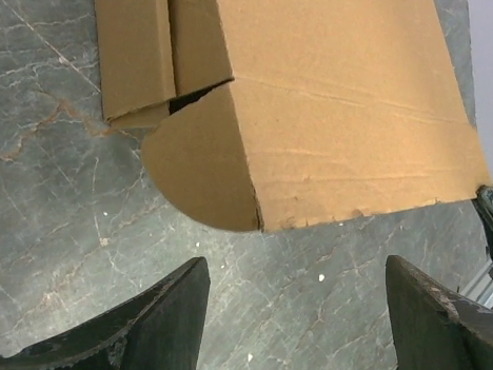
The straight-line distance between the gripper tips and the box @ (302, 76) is 91 mm.
